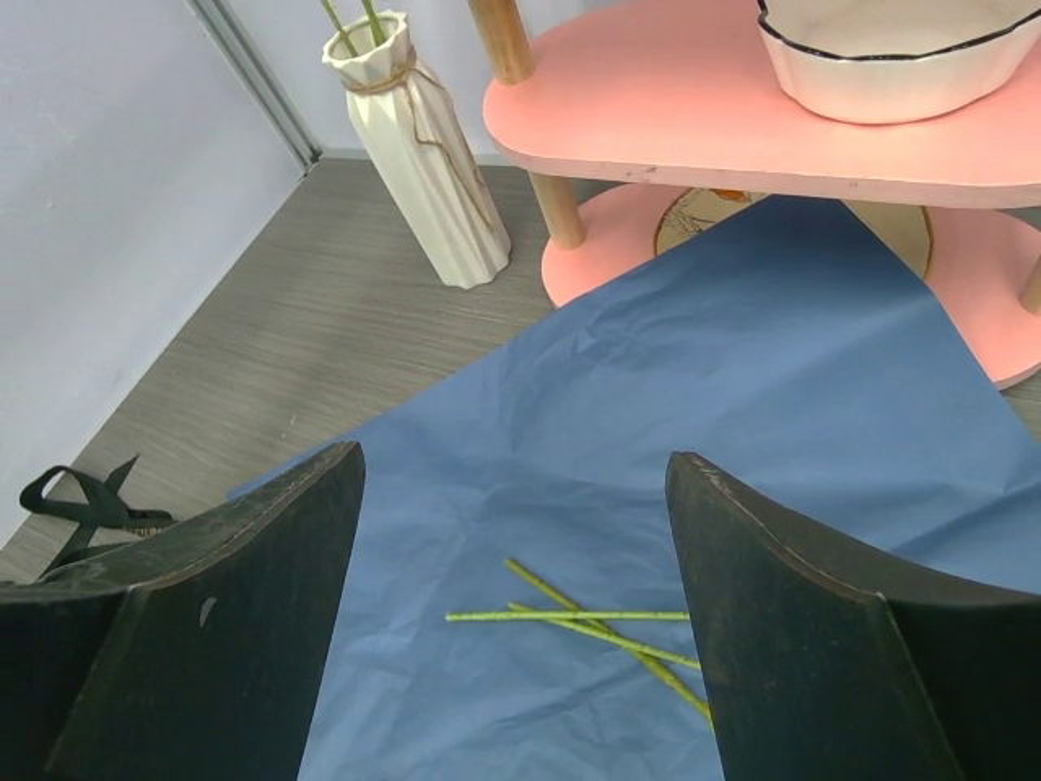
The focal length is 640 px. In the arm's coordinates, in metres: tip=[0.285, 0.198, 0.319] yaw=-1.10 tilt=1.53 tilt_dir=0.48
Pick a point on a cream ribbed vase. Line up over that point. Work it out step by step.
Cream ribbed vase: at (402, 113)
Where the gripper would land: (672, 714)
Gap right in the image ≈ -0.124 m
Gap up in the image ≈ 0.383 m
Image right, in the arm's axes = (cos(yaw), sin(yaw)) = (cos(-1.10), sin(-1.10)) = (0.454, -0.891)
Image up, in the arm's axes = (-sin(yaw), cos(yaw)) = (0.891, 0.454)
Move = gap right * image right + gap up * image up = -0.124 * (0.454, -0.891) + 0.383 * (0.891, 0.454) = (0.285, 0.284) m
Goal = tip + move = (0.285, 0.198) + (0.285, 0.284) = (0.570, 0.482) m
Length of the move = sqrt(0.285^2 + 0.284^2) = 0.402 m
Lined up already (within 0.02 m)? 0.402 >= 0.02, so no
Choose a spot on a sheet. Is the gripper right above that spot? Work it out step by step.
Sheet: at (775, 349)
Where the gripper would land: (672, 714)
Gap right in the image ≈ 0.106 m
Gap up in the image ≈ 0.213 m
Image right, in the arm's axes = (cos(yaw), sin(yaw)) = (cos(-1.10), sin(-1.10)) = (0.454, -0.891)
Image up, in the arm's axes = (-sin(yaw), cos(yaw)) = (0.891, 0.454)
Move = gap right * image right + gap up * image up = 0.106 * (0.454, -0.891) + 0.213 * (0.891, 0.454) = (0.238, 0.002) m
Goal = tip + move = (0.285, 0.198) + (0.238, 0.002) = (0.523, 0.200) m
Length of the move = sqrt(0.238^2 + 0.002^2) = 0.238 m
Lined up (within 0.02 m)? 0.238 >= 0.02, so no
